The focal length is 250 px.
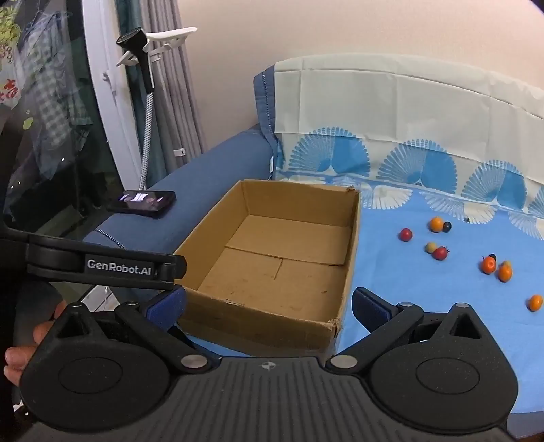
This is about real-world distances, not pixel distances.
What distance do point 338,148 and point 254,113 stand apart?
471mm

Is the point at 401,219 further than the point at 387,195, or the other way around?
the point at 387,195

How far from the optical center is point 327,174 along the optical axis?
2.703ft

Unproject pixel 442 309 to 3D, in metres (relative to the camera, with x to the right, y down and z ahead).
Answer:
(0.330, 0.156, 0.386)

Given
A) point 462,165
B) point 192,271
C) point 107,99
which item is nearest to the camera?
point 192,271

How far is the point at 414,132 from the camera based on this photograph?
645mm

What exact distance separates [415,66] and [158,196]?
0.800 meters

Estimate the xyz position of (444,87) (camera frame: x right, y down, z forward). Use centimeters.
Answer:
(52.9, -42.5, 54.3)

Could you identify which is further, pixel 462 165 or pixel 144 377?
pixel 462 165

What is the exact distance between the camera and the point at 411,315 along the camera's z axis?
0.077 metres

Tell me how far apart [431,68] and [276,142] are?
1.929ft

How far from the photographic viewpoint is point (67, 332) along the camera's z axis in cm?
6.4

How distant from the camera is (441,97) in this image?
56.1 cm

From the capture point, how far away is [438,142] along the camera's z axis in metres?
0.623

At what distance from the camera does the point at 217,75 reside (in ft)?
3.269

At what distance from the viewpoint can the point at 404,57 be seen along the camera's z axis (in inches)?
22.39

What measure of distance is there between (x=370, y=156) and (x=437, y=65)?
392 mm

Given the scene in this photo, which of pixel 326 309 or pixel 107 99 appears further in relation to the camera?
pixel 107 99

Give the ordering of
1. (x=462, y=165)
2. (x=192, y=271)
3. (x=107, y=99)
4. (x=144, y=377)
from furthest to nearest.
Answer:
1. (x=107, y=99)
2. (x=462, y=165)
3. (x=192, y=271)
4. (x=144, y=377)

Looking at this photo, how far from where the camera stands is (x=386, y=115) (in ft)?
2.173

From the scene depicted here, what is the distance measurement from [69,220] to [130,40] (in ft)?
5.465

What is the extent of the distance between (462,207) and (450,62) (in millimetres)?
464

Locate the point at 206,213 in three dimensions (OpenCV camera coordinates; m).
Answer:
(-0.139, -0.033, 0.549)
